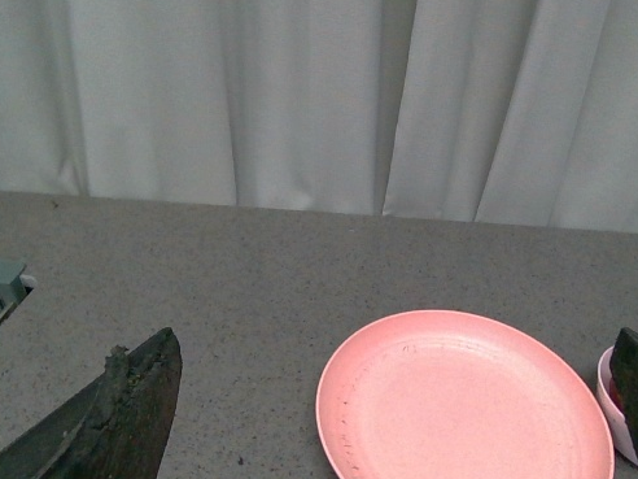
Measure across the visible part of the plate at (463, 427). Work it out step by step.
Physical size ≈ 22.4 cm
Opposite edges: (318, 432), (610, 432)
Size in pixels = 610 - 318 = 292 px
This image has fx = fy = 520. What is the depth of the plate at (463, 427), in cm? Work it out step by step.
Distance = focal length × physical size / size in pixels = 520 × 22.4 / 292 = 39.9 cm
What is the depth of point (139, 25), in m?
0.586
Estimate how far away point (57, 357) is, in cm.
47.1
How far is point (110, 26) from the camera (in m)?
0.589
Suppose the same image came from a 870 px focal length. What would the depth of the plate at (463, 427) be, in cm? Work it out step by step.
Distance = focal length × physical size / size in pixels = 870 × 22.4 / 292 = 66.7 cm
